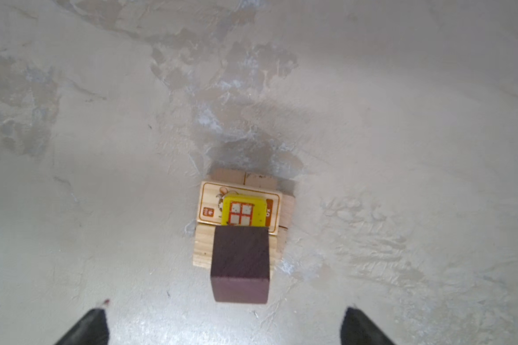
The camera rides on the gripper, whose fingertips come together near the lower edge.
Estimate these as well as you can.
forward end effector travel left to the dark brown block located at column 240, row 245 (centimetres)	6.3
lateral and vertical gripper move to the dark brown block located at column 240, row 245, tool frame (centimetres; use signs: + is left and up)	-1.0, -2.3
